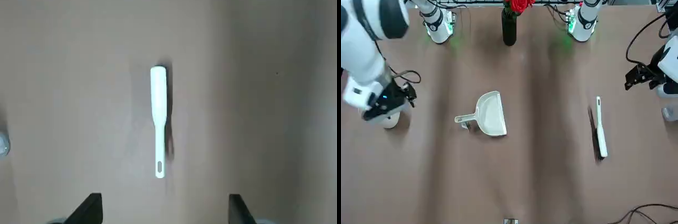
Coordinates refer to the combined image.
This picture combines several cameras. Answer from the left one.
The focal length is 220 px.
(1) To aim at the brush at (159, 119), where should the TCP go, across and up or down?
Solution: left: 0.046 meters, up: 0.022 meters
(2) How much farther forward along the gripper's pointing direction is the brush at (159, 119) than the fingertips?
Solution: roughly 0.394 meters
